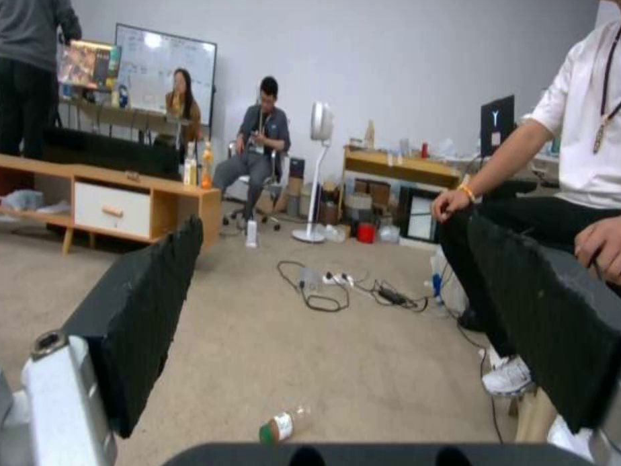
Question: Which is further off, pixel column 449, row 226 or the green-capped bottle at pixel column 283, row 424?
Answer: The more distant is pixel column 449, row 226.

Question: Tell me the distance from the viewpoint to pixel column 132, row 23. Round it.
Answer: Somewhere near 455 centimeters.

Question: Pixel column 33, row 264 or pixel column 39, row 181: which one is nearer the camera?
Answer: The nearer one is pixel column 33, row 264.

Question: If I'm looking through this camera, how far away is pixel column 156, row 43? Round it.
Answer: It's roughly 438 centimeters from the lens.

Question: Distance between the green-capped bottle at pixel column 283, row 424 and pixel column 33, row 264 please
Round it.
Answer: About 158 centimeters, straight-line.

Question: If I'm looking through this camera, how far away is pixel column 243, row 161? Round it.
Answer: Looks like 311 centimeters.

